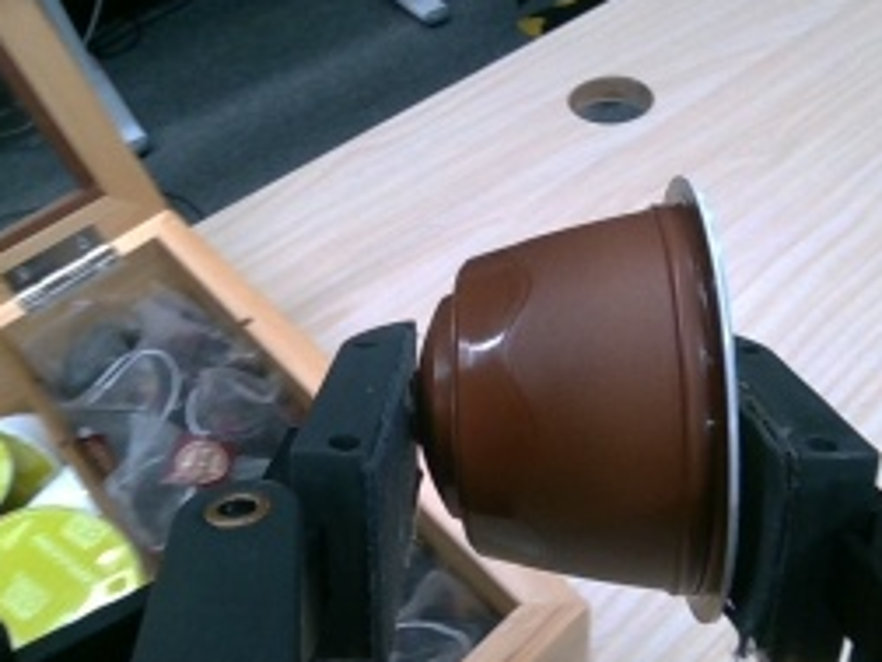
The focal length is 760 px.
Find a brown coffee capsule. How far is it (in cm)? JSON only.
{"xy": [586, 394], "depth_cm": 8.4}
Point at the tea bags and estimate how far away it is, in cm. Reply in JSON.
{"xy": [155, 394], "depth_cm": 26.3}
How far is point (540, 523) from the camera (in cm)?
8.8
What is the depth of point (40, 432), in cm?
28.2
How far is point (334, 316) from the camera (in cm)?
36.3
